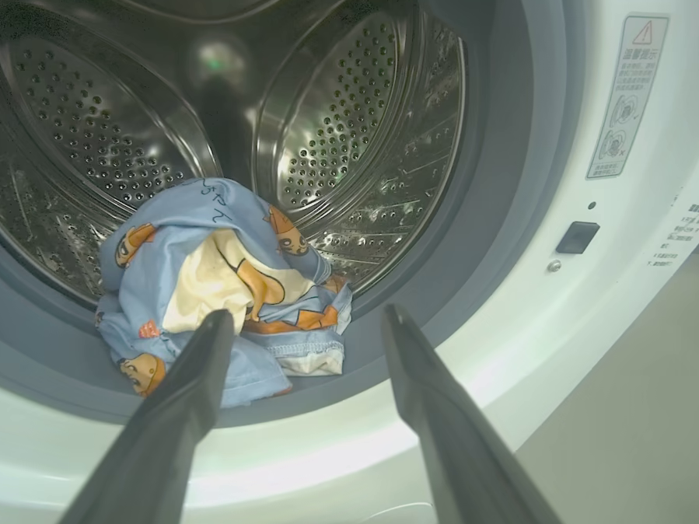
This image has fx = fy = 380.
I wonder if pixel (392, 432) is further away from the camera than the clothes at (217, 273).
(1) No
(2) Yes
(2)

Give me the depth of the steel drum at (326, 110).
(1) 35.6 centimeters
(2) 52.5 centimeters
(2)

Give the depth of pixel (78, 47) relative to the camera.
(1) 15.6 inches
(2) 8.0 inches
(1)

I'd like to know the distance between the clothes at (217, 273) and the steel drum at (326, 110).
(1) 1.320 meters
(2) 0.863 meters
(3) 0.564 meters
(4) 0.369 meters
(4)

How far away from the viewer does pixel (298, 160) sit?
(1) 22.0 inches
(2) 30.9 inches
(1)

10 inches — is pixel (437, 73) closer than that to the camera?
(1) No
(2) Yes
(1)

